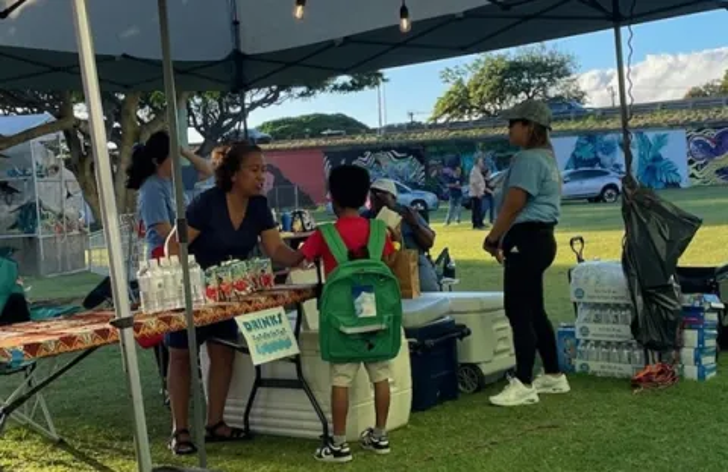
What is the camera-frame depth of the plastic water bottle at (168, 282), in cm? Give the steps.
Opposite edges: (168, 256), (169, 310)
Real span across the view ≈ 22.4 cm
Span in the image = √((169 - 168)² + (310 - 256)²) = 54 px
Focal length ≈ 880 px
Depth = focal length · real span / span in the image = 880 · 22.4 / 54 = 365.0 cm
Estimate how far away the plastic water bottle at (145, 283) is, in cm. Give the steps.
Opposite edges: (146, 260), (146, 313)
Real span across the view ≈ 22.0 cm
Span in the image = 313 - 260 = 53 px
Depth = focal length · real span / span in the image = 880 · 22.0 / 53 = 365.3 cm
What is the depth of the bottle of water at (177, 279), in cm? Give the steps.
Opposite edges: (175, 254), (177, 309)
Real span across the view ≈ 23.3 cm
Span in the image = √((177 - 175)² + (309 - 254)²) = 55 px
Depth = focal length · real span / span in the image = 880 · 23.3 / 55 = 372.8 cm
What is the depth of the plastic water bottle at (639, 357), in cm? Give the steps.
Opposite edges: (640, 346), (637, 368)
Real span across the view ≈ 13.4 cm
Span in the image = √((640 - 637)² + (368 - 346)²) = 22 px
Depth = focal length · real span / span in the image = 880 · 13.4 / 22 = 536.0 cm
